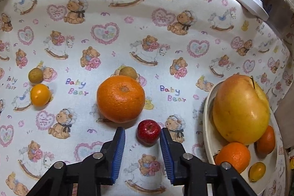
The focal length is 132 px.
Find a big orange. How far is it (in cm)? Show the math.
Position in the image: (120, 98)
Edges: (97, 102), (145, 96)
Size in the image = sqrt((145 - 97)**2 + (102 - 96)**2) = 48 px
True size ~ 4.8 cm
Depth = focal length * true size / size in the image = 132 * 4.8 / 48 = 13.2 cm
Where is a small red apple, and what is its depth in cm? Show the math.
Position in the image: (149, 132)
Edges: (143, 145), (152, 119)
Size in the image = sqrt((152 - 143)**2 + (145 - 119)**2) = 28 px
True size ~ 2.8 cm
Depth = focal length * true size / size in the image = 132 * 2.8 / 28 = 13.2 cm
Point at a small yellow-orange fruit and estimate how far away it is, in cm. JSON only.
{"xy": [40, 94], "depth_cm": 12.2}
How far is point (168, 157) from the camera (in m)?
0.08
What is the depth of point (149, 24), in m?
0.14
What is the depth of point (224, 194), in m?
0.04
